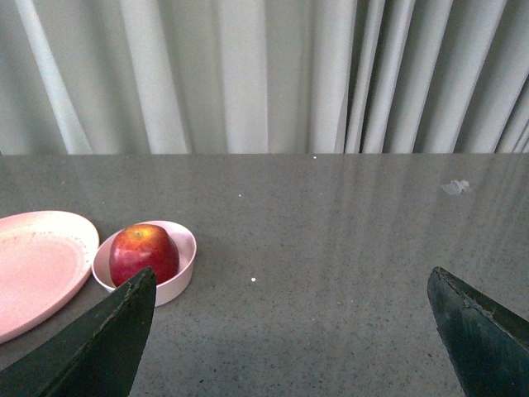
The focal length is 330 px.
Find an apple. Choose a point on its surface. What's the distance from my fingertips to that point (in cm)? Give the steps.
Where the fingertips would meet: pixel (290, 276), depth ~ 10.0 cm
Apple: pixel (142, 246), depth ~ 36.0 cm
Ahead = object depth - fingertip depth = 36.0 - 10.0 = 26.0 cm
Right of the fingertips ~ -14.2 cm
Down from the fingertips ~ 2.5 cm
Distance = sqrt(ahead**2 + right**2 + down**2) = sqrt(26.0**2 + (-14.2)**2 + 2.5**2) = 29.7 cm
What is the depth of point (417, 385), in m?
0.300
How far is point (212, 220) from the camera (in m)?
0.521
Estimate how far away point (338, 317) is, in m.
0.365
